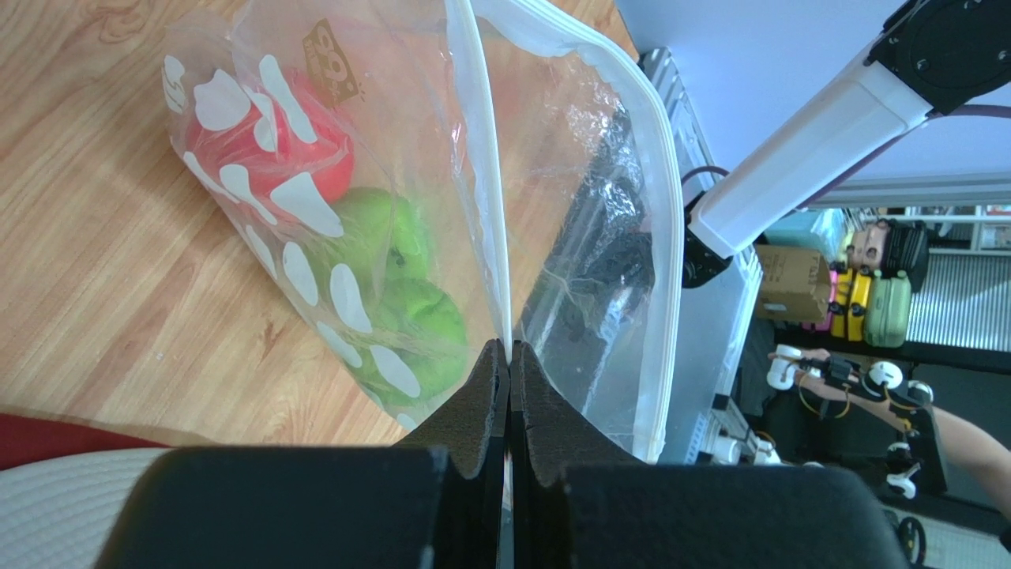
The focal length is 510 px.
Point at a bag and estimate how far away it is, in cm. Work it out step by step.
Pixel: (886, 322)
Edge pixels: (882, 347), (893, 278)
Size in the image = sqrt((893 - 882)^2 + (347 - 278)^2) = 70 px
Physical size ≈ 50.3 cm
Depth = focal length * physical size / size in the image = 510 * 50.3 / 70 = 366.5 cm
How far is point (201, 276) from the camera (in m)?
0.292
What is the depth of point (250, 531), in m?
0.030
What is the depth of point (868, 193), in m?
0.759
